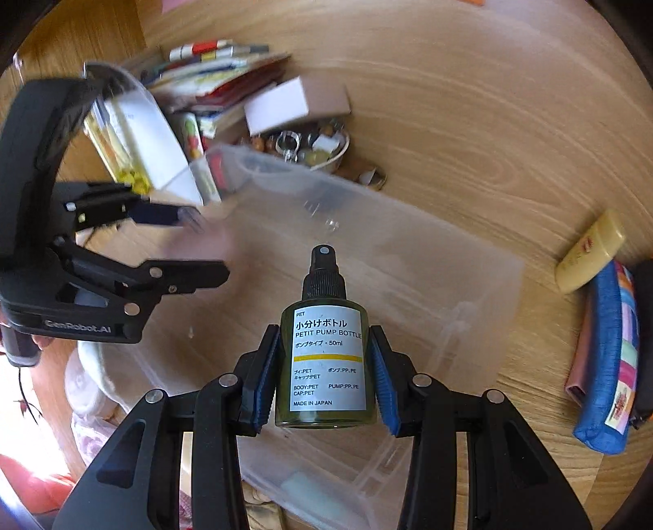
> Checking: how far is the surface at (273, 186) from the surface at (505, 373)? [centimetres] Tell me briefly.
approx 24.8 cm
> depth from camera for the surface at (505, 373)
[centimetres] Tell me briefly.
Estimated at 14.6 cm.
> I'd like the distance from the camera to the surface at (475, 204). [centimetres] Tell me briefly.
Around 21.9 cm.
